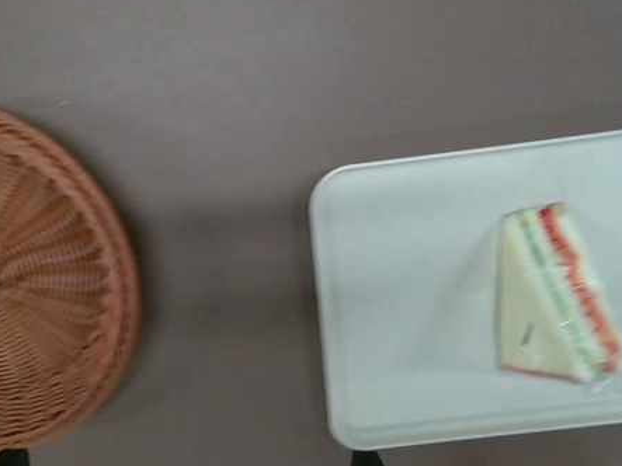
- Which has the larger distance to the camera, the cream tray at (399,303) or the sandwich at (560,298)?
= cream tray
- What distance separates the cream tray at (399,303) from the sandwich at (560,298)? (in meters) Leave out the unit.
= 0.124
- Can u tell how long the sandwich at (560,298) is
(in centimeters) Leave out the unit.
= 14.0
